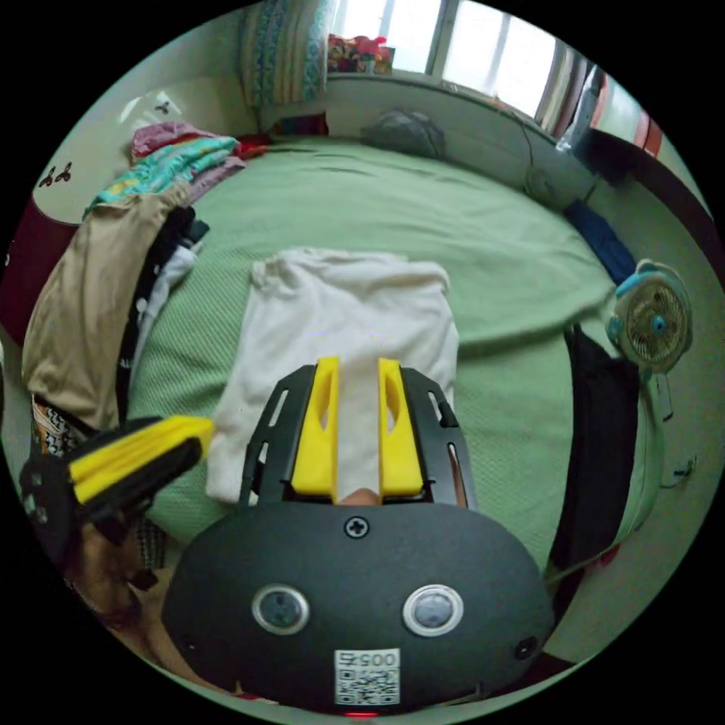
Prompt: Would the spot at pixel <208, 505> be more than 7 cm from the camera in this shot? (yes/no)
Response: yes

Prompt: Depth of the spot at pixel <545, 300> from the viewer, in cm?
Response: The camera is 33.6 cm from the spot at pixel <545, 300>.

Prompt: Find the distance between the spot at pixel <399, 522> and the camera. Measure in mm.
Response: That's 46 mm.

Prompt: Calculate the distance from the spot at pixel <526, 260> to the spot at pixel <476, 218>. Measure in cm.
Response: My estimate is 19.8 cm.

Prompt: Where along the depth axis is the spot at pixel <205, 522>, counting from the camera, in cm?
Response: Depth: 17.0 cm.

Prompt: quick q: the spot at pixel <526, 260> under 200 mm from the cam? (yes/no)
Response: no

